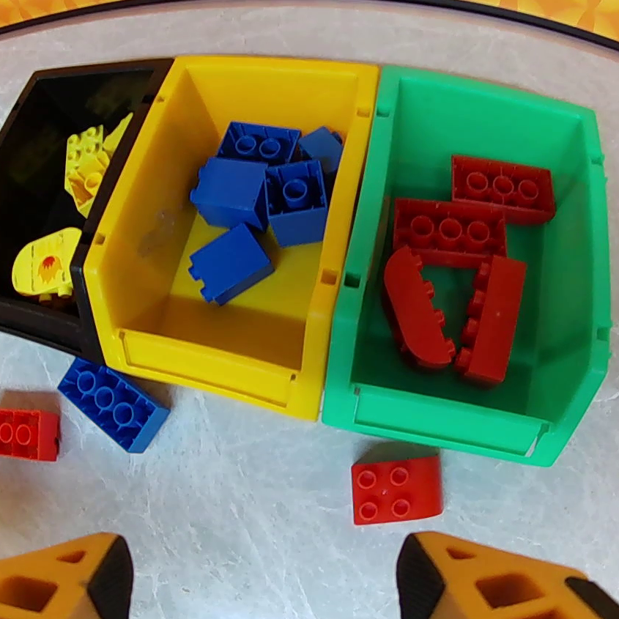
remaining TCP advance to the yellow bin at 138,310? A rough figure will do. 18cm.
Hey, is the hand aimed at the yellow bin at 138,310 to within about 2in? No.
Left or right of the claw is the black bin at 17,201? Left.
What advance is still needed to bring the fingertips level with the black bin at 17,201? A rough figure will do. 25cm.
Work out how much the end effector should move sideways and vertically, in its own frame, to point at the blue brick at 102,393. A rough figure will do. 9cm left, then 9cm down.
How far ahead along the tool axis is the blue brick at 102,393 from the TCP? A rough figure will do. 16cm.
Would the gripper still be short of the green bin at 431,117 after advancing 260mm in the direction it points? No.
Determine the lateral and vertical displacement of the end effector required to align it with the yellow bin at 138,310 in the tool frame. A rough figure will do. 6cm left, then 4cm down.
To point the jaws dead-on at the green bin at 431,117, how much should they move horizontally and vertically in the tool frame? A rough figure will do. 10cm right, then 6cm up.
